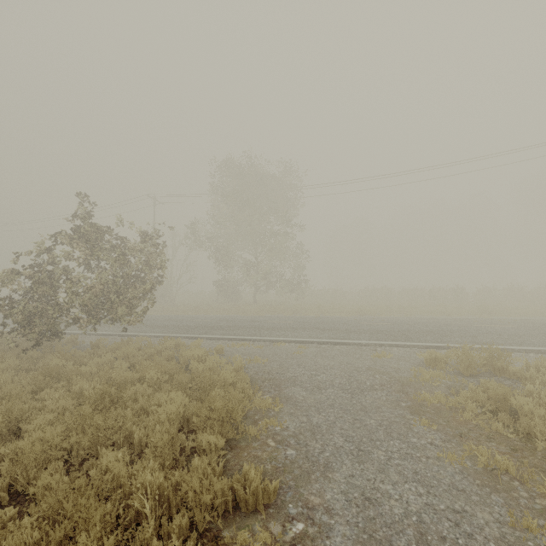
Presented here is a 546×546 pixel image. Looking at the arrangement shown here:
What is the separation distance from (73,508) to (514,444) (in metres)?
6.30

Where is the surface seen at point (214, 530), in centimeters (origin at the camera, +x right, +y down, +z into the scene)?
(-66, 289, 307)

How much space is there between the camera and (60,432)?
4.34m

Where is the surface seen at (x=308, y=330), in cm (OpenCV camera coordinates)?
(164, 266, 1262)

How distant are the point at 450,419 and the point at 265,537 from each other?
423cm

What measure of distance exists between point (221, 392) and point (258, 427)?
4.10ft

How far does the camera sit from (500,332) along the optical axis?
10.9 meters

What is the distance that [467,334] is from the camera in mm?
10727

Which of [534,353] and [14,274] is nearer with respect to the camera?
[534,353]

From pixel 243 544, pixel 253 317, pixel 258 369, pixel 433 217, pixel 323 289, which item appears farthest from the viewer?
pixel 433 217

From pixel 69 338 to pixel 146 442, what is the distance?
32.8 ft

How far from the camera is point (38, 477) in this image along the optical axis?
11.9 ft

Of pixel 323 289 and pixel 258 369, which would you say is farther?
pixel 323 289

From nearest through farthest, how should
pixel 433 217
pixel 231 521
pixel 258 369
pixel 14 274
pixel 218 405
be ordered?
pixel 231 521 → pixel 218 405 → pixel 258 369 → pixel 14 274 → pixel 433 217

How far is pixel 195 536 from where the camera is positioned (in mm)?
2773

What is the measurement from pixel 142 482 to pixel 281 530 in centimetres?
177

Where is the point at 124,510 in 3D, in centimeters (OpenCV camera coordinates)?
(-184, 294, 338)

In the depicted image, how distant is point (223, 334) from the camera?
1254 centimetres

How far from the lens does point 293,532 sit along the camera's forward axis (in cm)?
301

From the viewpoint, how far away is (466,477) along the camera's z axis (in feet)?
12.3
